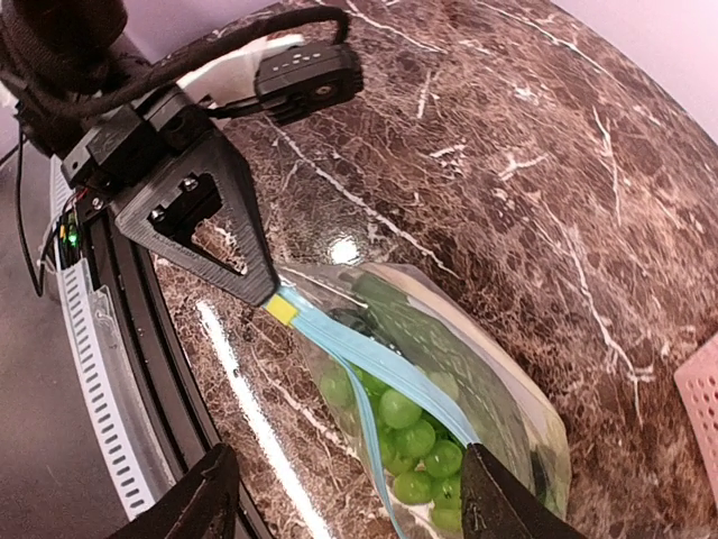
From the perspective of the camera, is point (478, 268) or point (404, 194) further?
point (404, 194)

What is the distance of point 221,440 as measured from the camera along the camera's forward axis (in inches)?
11.29

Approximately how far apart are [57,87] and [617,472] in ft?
1.512

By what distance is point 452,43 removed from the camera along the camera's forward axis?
43.8 centimetres

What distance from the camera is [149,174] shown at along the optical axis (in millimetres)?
157

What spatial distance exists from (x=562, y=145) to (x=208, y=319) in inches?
15.93

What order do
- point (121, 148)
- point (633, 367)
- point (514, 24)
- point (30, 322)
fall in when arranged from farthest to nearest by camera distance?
point (514, 24)
point (30, 322)
point (633, 367)
point (121, 148)

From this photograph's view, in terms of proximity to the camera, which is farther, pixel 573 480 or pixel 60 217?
pixel 60 217

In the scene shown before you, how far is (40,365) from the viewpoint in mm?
324

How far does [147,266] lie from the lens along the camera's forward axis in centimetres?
35.5

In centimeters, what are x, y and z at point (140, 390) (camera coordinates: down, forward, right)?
(11.0, 30.7, -19.1)

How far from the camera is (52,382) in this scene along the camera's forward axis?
31.6 centimetres

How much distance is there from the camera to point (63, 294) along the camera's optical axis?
0.354 metres

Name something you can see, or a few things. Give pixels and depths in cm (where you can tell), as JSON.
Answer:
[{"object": "teal zipper", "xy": [359, 359], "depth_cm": 14.7}, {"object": "grapes", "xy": [415, 431]}]

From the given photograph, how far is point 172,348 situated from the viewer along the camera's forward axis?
1.054 ft

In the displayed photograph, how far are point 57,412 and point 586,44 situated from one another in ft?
2.711

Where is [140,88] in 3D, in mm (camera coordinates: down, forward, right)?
(-73, 128, -84)

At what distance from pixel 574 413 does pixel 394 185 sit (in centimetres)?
26.3
